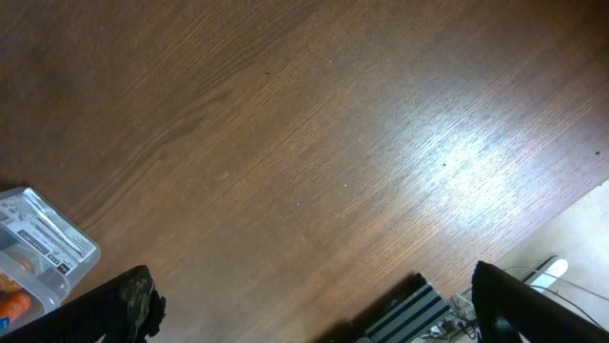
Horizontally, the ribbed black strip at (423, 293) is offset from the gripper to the right.
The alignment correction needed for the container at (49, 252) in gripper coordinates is 0.240 meters to the left and 0.121 meters down.
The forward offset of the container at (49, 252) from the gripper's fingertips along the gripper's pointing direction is 0.158 meters.
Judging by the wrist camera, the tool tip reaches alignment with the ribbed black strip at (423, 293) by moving down.
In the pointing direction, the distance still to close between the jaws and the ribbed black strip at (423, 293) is 0.221 meters.
